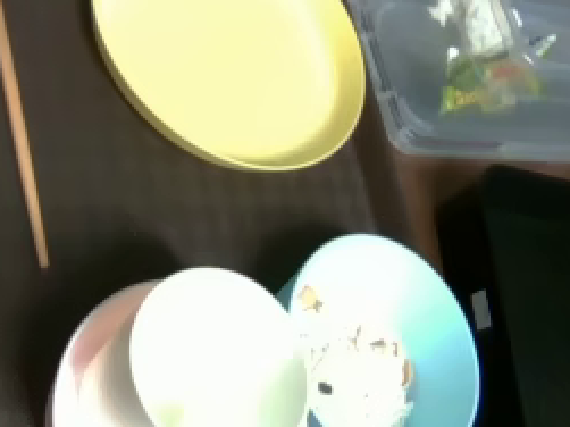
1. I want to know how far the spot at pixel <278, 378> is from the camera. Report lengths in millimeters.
Approx. 287 mm.
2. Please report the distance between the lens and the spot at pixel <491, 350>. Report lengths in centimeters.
Approx. 45.8 cm.
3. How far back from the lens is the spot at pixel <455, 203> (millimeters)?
Approx. 513 mm.
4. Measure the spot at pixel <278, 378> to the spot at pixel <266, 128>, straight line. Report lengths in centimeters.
Approx. 19.9 cm.
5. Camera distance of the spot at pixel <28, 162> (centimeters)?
Approx. 35.0 cm.
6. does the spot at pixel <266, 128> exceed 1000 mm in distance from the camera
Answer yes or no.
No.
